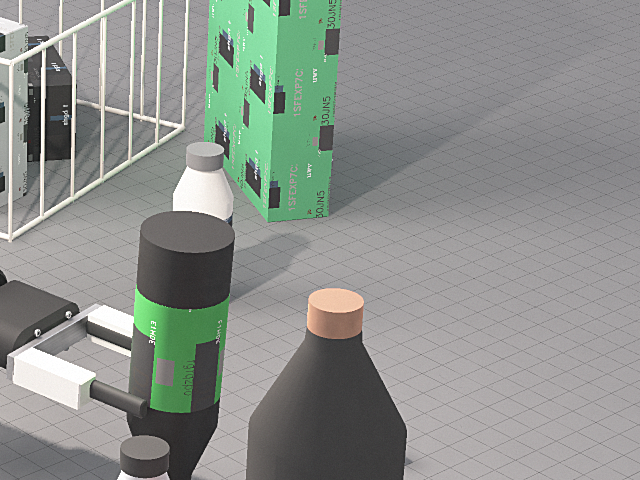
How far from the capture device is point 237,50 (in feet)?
7.430

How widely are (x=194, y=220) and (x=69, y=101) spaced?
701 millimetres

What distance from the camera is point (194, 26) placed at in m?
2.674

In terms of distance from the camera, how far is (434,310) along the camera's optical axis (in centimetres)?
209.1

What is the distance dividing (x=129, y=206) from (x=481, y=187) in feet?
1.066

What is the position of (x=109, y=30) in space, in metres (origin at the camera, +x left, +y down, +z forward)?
(0.218, -0.217, 2.649)

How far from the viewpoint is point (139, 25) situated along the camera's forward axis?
8.752ft

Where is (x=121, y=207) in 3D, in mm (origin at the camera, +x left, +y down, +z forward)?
(174, -28, 2243)

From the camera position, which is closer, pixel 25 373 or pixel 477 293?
pixel 25 373

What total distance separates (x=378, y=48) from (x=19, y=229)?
0.596m

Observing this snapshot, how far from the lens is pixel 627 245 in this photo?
87.80 inches

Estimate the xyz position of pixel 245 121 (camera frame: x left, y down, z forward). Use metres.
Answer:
(0.066, -0.105, 2.262)

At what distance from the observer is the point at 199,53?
8.538ft

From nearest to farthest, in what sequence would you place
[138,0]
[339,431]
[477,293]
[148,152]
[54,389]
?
[339,431], [54,389], [477,293], [148,152], [138,0]

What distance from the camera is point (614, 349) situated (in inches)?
80.51

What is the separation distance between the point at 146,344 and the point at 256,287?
487 mm

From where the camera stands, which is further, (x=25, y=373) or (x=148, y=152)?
(x=148, y=152)

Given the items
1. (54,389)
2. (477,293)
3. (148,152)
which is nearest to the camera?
(54,389)

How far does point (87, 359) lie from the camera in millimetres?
1978

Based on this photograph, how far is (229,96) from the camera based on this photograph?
2.299m

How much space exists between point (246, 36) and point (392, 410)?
88.1cm

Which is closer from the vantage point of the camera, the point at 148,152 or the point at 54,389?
the point at 54,389
